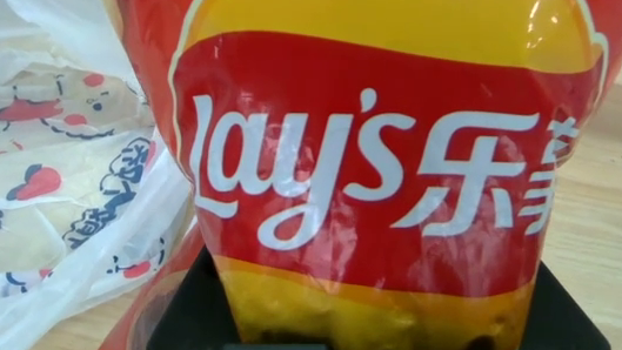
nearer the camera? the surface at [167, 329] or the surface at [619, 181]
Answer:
the surface at [167, 329]
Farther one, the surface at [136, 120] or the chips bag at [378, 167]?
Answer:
the surface at [136, 120]
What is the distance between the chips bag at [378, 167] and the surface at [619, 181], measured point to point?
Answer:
around 16.0 inches
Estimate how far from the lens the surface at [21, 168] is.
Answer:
around 10.7 inches
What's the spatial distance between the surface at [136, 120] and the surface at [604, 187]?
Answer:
around 16.3 inches
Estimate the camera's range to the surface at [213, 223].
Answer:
around 2.5 inches
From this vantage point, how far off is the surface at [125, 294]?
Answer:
around 8.6 inches
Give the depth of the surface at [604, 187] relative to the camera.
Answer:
around 13.2 inches
